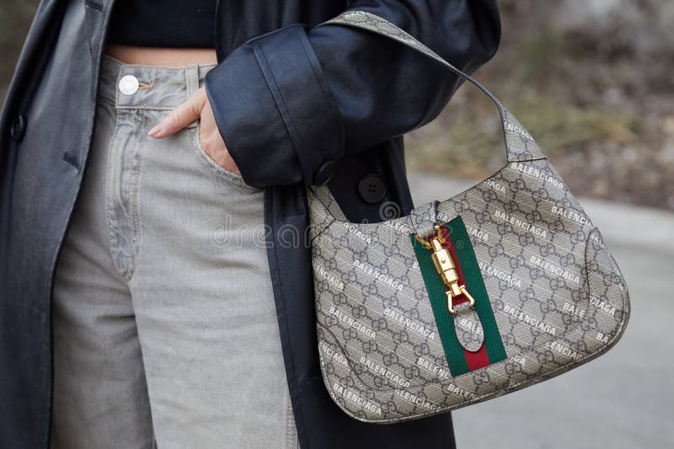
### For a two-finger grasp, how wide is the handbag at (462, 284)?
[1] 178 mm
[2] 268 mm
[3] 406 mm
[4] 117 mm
2

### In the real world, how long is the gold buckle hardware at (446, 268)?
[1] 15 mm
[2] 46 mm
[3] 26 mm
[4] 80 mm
4

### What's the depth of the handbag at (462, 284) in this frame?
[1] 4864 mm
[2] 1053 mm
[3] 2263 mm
2

